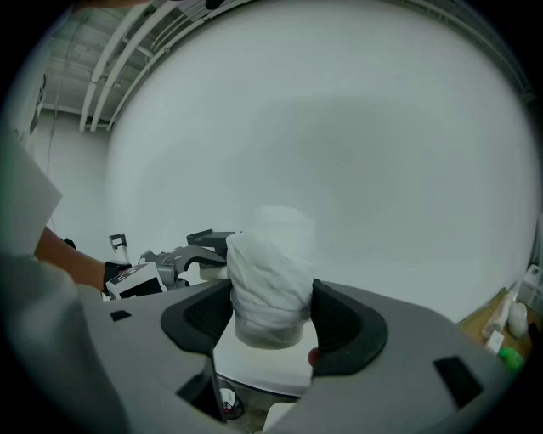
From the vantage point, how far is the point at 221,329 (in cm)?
8.0

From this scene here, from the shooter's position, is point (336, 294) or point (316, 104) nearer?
point (336, 294)

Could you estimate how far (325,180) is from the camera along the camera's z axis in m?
0.25

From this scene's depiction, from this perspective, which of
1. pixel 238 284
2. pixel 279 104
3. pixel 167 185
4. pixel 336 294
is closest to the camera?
pixel 336 294

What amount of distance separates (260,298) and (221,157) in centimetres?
34.0

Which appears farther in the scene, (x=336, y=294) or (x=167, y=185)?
(x=167, y=185)

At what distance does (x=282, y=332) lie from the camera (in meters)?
0.08

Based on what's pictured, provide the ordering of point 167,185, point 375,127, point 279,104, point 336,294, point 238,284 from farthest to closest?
point 167,185 > point 279,104 > point 375,127 > point 238,284 > point 336,294

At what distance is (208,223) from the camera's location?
348 millimetres

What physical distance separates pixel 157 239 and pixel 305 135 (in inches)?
26.37

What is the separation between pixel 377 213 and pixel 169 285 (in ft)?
1.34

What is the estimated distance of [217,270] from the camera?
9.46 inches

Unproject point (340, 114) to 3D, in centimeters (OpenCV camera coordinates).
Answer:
(15.4, -22.9, 22.1)

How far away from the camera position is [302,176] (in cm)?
26.3

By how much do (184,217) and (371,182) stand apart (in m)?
0.52

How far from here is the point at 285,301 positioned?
0.271ft

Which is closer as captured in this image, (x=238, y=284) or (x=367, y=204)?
(x=238, y=284)

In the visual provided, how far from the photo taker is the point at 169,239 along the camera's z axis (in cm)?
42.1

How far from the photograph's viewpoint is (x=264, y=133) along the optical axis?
0.899ft

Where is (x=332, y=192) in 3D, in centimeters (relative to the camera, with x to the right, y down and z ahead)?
(12.7, -5.1, 25.0)

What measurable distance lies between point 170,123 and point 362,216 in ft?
2.39

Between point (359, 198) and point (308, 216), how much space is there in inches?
4.51

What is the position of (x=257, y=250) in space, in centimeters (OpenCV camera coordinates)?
(-1.0, 2.3, 8.9)
